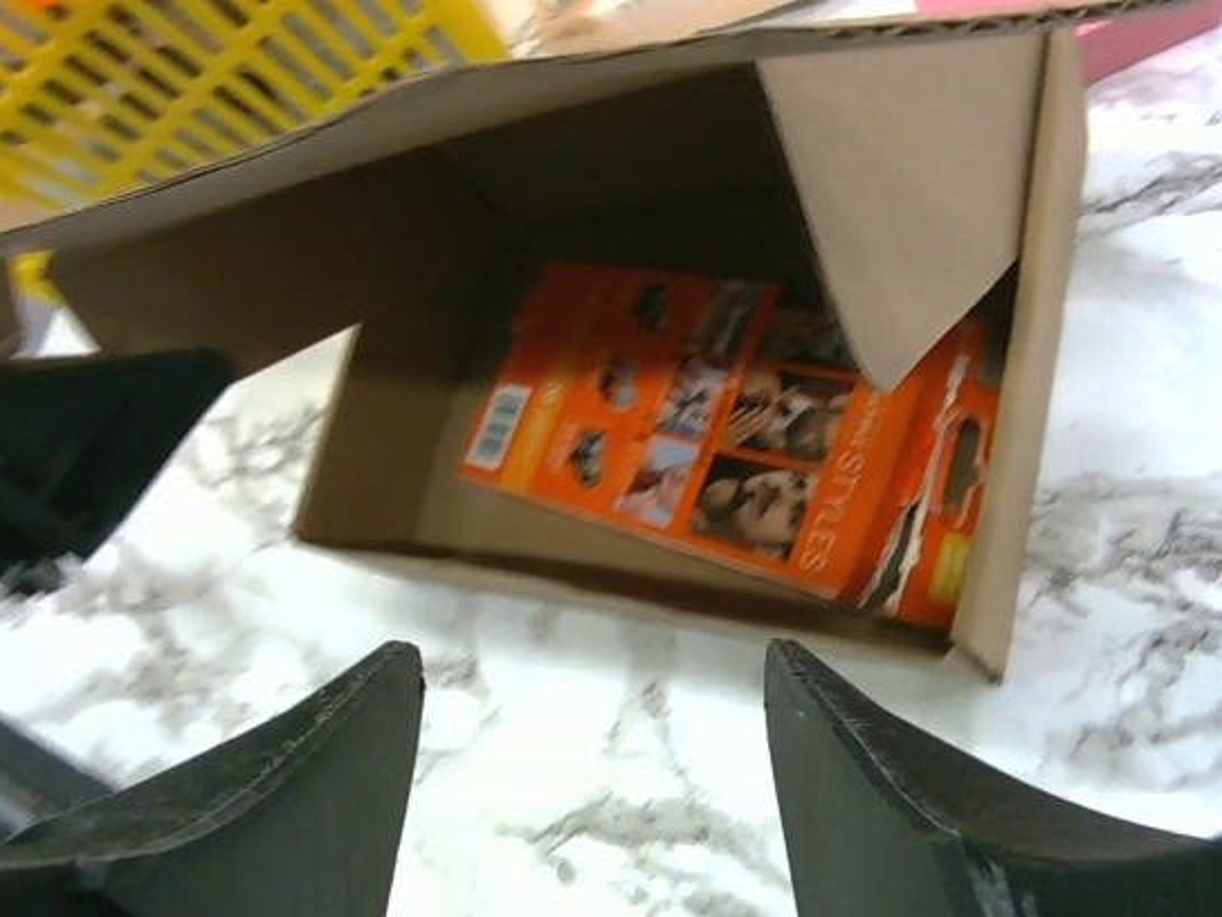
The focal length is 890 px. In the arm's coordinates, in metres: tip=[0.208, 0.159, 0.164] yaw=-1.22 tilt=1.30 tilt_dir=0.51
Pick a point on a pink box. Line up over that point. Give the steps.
Pink box: pixel (1117, 43)
Spot straight below the gripper: (865, 765)
Gap right in the picture ≈ 0.115 m
Gap up in the picture ≈ 0.217 m
Picture right, in the arm's axes = (cos(yaw), sin(yaw)) = (cos(-1.22), sin(-1.22)) = (0.344, -0.939)
Picture up, in the arm's axes = (-sin(yaw), cos(yaw)) = (0.939, 0.344)
Move = gap right × picture right + gap up × picture up = 0.115 × (0.344, -0.939) + 0.217 × (0.939, 0.344) = (0.243, -0.033) m
Target = tip + move = (0.208, 0.159) + (0.243, -0.033) = (0.451, 0.126) m
Distance to move = √(0.243² + (-0.033)²) = 0.245 m
Lined up before the move (within 0.02 m)? 0.245 ≥ 0.02, so no
